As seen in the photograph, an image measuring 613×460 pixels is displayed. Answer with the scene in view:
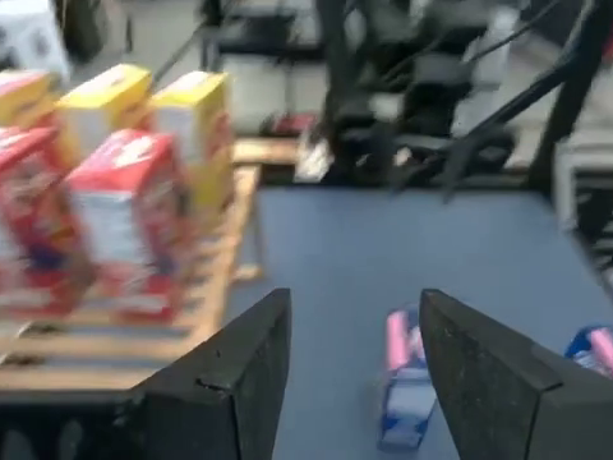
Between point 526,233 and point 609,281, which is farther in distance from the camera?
point 526,233

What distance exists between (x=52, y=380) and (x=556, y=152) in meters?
0.76

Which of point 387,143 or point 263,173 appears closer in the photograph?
point 387,143

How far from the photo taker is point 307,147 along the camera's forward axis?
2.746ft

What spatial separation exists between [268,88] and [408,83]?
2898 mm

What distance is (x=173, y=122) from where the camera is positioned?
1.113ft

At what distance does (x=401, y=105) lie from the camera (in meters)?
0.44

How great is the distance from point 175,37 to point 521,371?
185.19 inches

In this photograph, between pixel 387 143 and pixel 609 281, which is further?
pixel 609 281

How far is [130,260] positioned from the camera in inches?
10.56

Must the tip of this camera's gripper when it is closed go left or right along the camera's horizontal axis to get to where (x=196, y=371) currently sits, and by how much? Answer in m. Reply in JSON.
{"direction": "left", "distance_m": 0.031}

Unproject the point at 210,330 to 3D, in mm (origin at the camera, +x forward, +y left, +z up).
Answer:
(306, 71, -74)

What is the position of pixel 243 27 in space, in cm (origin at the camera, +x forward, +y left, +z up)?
(109.3, 16.6, 53.3)

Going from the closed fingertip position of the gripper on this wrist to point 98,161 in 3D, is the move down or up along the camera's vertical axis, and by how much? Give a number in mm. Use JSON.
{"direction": "up", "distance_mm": 62}

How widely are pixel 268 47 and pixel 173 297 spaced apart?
893mm

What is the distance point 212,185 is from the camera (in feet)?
1.25

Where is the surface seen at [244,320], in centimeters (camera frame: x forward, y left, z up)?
(8.5, 1.3, -1.8)

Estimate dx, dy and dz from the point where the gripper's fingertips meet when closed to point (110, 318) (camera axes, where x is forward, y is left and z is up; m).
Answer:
(0.200, 0.159, -0.046)

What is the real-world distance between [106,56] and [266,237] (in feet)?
13.28

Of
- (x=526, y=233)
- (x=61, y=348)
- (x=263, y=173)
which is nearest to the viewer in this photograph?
(x=61, y=348)

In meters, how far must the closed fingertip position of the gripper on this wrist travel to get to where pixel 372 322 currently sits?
0.43

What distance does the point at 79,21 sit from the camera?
3.76m

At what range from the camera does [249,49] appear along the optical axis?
1.06 meters

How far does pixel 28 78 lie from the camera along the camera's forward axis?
0.37 metres

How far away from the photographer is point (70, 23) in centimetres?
372.8

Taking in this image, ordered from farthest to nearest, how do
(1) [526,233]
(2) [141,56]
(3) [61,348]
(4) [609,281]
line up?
(2) [141,56]
(1) [526,233]
(4) [609,281]
(3) [61,348]

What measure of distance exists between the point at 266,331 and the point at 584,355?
1.268 feet
